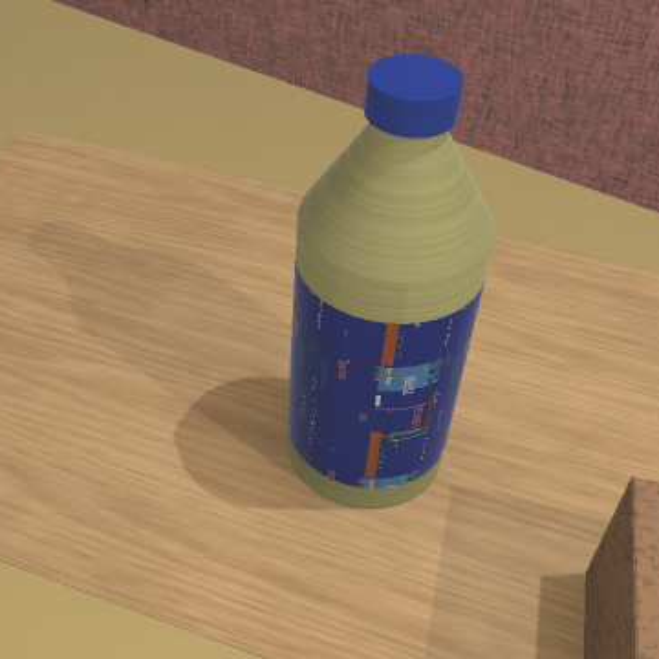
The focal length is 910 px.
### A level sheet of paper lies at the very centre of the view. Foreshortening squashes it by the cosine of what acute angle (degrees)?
46 deg.

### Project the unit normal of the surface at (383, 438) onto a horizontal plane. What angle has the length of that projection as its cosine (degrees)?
0 deg.

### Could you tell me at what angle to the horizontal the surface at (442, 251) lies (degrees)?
59 deg.

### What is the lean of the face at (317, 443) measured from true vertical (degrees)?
0 deg.

